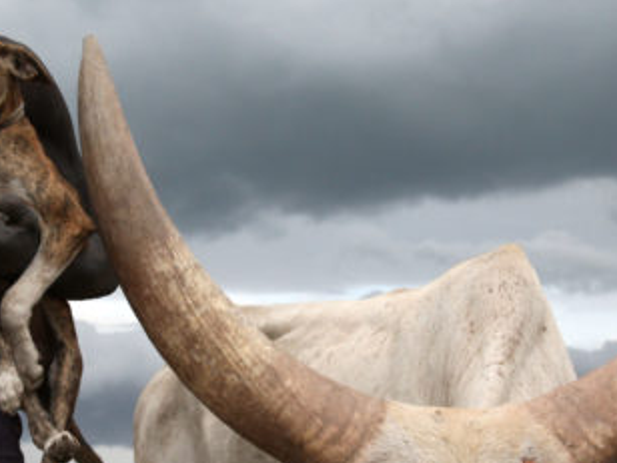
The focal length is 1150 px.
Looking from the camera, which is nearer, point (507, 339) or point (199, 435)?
point (507, 339)

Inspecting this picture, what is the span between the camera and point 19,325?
307 centimetres

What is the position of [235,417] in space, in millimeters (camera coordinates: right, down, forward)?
(-191, 486, 3002)

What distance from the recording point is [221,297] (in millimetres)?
3055

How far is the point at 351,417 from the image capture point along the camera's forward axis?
9.71 ft

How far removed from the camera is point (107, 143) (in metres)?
3.07

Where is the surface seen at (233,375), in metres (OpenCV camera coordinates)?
(-0.19, 0.37, 2.97)

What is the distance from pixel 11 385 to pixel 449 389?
4.55ft

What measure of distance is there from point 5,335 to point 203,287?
57 cm

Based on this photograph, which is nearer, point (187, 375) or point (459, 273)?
point (187, 375)

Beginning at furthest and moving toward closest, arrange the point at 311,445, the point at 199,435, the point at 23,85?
the point at 199,435 > the point at 23,85 > the point at 311,445

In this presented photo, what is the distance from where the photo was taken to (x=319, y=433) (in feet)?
9.67

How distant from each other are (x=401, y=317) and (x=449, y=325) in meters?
0.68

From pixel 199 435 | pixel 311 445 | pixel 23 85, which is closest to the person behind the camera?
pixel 311 445

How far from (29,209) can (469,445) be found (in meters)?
1.32

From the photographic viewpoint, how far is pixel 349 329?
4.99 meters

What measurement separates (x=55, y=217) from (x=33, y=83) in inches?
20.5

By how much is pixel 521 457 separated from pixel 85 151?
138 cm

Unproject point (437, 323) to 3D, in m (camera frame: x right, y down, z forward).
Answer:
(0.44, 0.32, 3.99)

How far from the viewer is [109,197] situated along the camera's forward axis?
120 inches

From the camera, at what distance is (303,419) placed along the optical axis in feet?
9.70

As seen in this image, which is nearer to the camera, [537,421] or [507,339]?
[537,421]

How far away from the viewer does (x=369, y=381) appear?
14.2 feet
